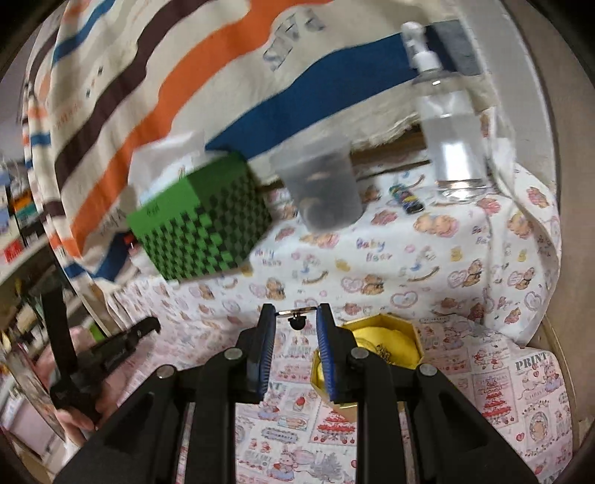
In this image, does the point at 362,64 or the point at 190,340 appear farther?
the point at 190,340

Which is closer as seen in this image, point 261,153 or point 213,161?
point 213,161

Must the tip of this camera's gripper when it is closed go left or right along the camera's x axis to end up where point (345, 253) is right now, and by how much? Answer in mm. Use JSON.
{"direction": "right", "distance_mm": 53}

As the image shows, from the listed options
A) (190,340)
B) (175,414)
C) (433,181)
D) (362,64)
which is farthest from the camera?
(190,340)

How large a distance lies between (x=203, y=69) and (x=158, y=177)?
0.177m

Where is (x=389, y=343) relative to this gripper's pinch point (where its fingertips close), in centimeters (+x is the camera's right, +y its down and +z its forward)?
(10.4, 6.7, 9.7)

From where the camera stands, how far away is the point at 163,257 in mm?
309

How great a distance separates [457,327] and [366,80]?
0.312m

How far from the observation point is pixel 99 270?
43.4 cm

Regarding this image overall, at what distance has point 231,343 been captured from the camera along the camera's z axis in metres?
0.365

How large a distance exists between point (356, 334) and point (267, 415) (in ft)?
0.486

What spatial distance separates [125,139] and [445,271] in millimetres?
557

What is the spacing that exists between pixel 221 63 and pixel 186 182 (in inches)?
7.06

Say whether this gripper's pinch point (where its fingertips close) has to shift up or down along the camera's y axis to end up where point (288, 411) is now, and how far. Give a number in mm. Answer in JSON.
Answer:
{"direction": "down", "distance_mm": 150}

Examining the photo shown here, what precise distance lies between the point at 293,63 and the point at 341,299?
30.5cm

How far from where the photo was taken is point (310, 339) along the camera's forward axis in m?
0.312

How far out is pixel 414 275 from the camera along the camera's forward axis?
0.743 ft

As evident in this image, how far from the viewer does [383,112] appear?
0.201 metres

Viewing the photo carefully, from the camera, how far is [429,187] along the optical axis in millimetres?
252

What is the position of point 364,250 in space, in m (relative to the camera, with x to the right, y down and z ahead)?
(0.073, -0.001, 0.234)

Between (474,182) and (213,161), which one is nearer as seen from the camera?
(474,182)

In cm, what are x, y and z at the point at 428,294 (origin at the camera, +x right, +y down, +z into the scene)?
(16.1, 5.3, 24.1)

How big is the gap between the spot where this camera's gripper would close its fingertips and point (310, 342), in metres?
0.202

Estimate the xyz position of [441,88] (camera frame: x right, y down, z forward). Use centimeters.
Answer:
(15.4, -17.2, 15.7)

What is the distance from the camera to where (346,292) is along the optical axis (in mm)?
279

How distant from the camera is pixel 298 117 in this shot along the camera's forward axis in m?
0.267

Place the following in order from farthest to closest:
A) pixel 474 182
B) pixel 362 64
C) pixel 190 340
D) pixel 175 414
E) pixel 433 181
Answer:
pixel 190 340
pixel 433 181
pixel 474 182
pixel 362 64
pixel 175 414
